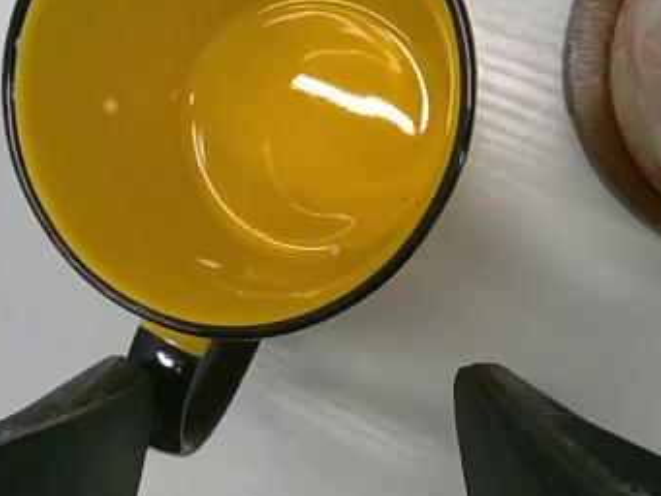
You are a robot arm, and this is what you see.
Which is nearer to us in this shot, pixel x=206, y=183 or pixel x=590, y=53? pixel x=206, y=183
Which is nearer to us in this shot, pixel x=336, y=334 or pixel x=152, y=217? pixel x=152, y=217
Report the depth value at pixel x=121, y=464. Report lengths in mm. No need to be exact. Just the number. 127
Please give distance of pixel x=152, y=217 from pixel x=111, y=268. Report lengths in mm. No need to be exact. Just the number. 20
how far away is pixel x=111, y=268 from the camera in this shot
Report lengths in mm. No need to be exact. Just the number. 137
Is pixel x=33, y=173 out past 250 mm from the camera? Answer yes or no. No
